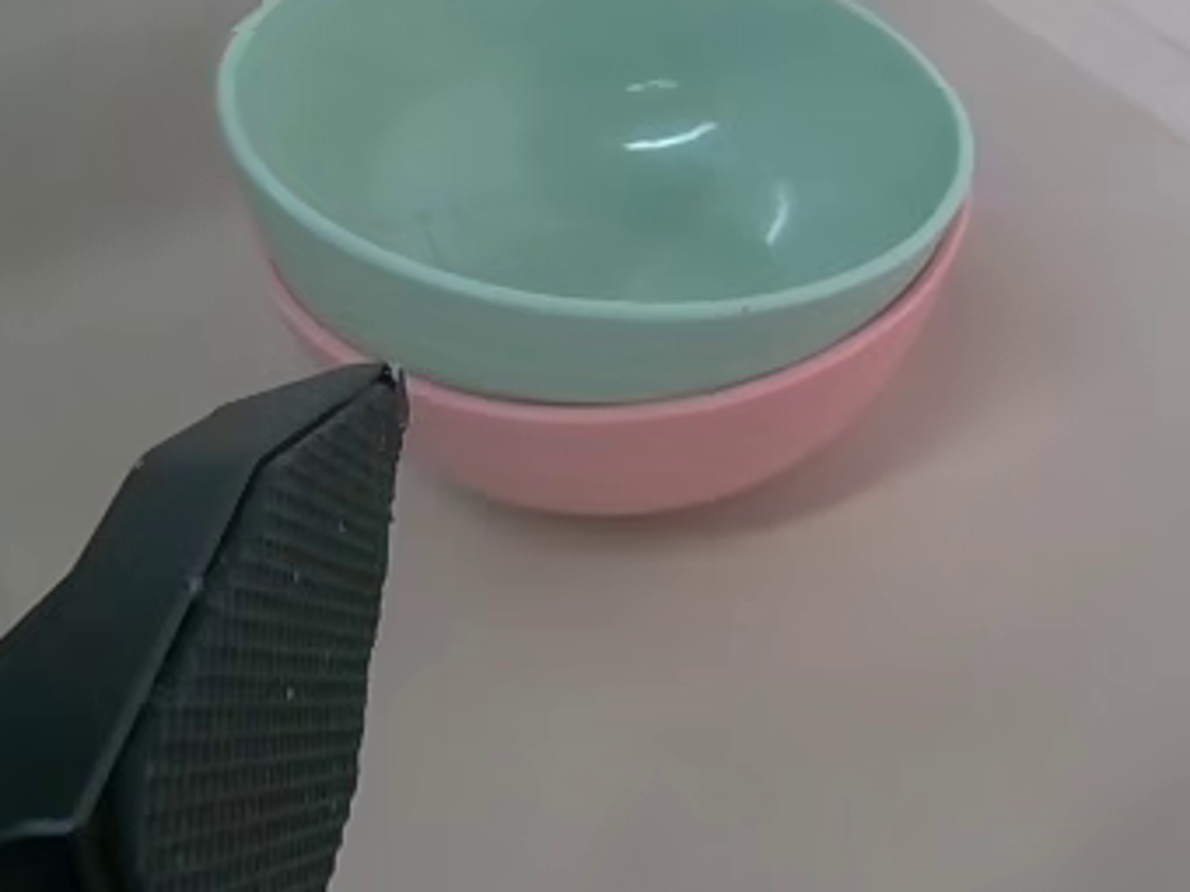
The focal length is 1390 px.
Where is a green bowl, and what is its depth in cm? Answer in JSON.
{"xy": [558, 166], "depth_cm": 31.4}
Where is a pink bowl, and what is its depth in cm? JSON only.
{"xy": [589, 463], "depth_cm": 22.9}
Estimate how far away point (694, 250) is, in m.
0.31
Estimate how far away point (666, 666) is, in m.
0.25
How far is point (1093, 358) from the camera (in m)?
0.30
